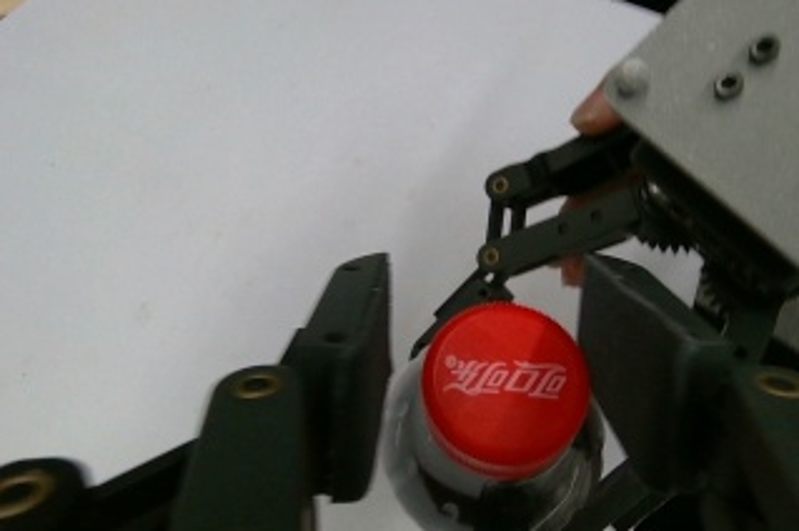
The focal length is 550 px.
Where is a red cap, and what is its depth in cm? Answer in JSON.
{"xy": [504, 371], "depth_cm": 9.2}
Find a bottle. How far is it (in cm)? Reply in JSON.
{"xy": [494, 427], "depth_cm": 8.8}
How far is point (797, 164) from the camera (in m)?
0.10
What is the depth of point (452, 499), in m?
0.10
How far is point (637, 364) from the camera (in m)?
0.09
